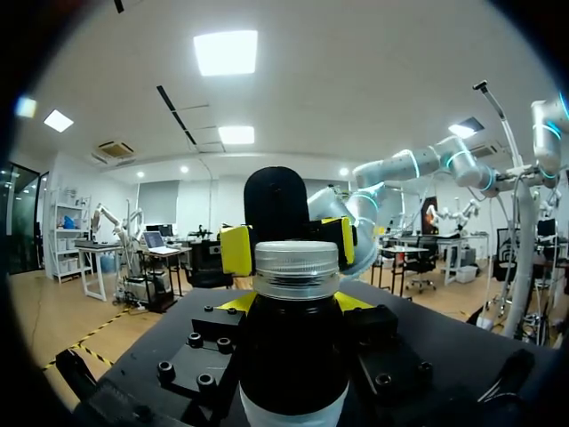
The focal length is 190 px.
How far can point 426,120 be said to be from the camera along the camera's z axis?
1924 millimetres

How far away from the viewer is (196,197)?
4.229m

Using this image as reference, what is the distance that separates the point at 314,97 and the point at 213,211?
11.433 feet

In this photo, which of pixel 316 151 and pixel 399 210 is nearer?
pixel 316 151

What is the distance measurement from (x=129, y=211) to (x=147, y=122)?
49.45 inches

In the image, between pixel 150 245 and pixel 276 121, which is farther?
pixel 276 121

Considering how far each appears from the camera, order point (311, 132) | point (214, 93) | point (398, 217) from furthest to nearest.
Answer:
point (398, 217) → point (311, 132) → point (214, 93)

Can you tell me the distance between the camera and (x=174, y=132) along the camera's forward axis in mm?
2202

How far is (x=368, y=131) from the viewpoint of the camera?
2.501m

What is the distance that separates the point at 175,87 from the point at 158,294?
246.8 centimetres

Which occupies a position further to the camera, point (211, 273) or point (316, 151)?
point (316, 151)

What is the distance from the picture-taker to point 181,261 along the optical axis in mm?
3416

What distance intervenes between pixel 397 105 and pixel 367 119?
519mm

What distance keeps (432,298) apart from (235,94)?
147.80 inches

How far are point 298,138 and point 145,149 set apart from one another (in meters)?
2.736

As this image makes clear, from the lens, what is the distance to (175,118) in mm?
1874

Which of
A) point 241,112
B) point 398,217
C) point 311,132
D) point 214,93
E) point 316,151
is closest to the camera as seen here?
point 214,93

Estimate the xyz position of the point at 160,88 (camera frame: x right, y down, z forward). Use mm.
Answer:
(-1361, -1364, 1241)

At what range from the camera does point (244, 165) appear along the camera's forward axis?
3699 millimetres

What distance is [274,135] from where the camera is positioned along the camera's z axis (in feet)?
8.846

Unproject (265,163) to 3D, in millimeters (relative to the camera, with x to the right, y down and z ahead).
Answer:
(-510, -1112, 3599)

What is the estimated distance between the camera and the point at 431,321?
0.301 meters

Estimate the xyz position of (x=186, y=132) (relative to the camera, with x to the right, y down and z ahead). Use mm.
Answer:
(-1542, -1284, 2248)
